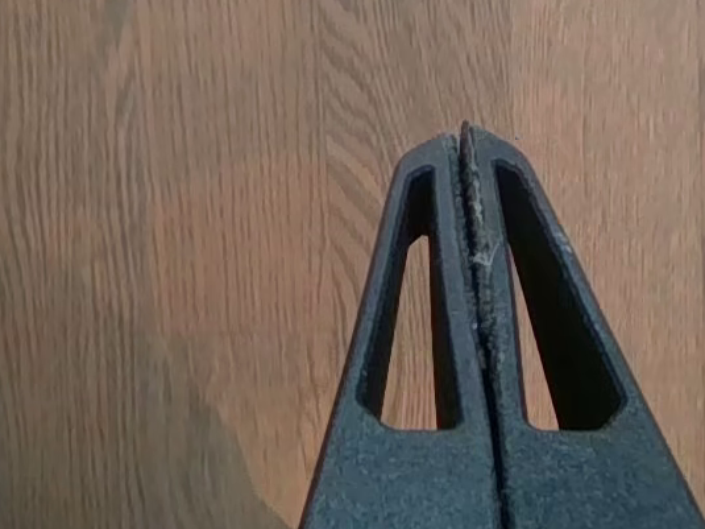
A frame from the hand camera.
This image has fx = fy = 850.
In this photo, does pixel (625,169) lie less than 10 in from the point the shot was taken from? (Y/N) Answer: N
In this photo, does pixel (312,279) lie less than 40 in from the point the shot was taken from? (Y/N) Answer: Y
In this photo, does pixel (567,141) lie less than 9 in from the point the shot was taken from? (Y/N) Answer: N
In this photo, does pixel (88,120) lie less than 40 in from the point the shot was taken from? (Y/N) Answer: Y
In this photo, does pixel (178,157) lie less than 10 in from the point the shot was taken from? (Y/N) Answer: N
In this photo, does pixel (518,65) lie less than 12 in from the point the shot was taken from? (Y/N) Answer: N
